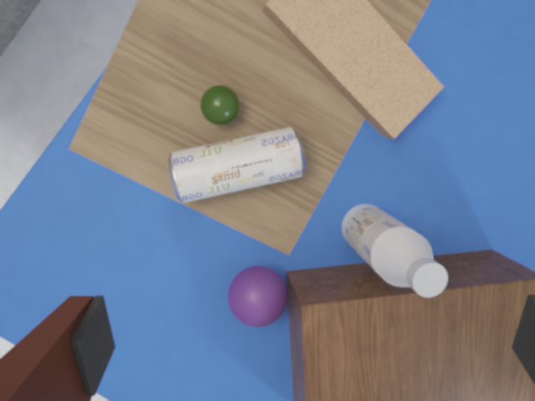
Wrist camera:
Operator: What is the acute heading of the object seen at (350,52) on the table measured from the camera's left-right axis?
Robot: 44°
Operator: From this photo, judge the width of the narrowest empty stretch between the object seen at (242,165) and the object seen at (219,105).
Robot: 1.6 centimetres
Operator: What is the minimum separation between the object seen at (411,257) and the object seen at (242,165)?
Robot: 7.8 centimetres
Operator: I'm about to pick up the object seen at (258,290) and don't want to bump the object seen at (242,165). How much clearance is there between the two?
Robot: 8.6 centimetres
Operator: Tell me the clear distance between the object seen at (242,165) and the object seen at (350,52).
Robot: 6.4 centimetres
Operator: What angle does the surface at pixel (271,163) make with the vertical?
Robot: 86°
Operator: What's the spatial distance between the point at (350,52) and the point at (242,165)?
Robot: 15.7 centimetres
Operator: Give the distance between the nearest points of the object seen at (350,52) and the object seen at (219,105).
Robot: 8.0 centimetres
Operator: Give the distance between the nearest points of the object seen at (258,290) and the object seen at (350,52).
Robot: 19.1 centimetres
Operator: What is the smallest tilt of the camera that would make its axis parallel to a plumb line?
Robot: 14°
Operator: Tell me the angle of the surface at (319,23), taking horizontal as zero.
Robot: 0°
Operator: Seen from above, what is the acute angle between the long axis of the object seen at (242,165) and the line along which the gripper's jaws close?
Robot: 11°
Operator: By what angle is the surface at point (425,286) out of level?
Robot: 0°
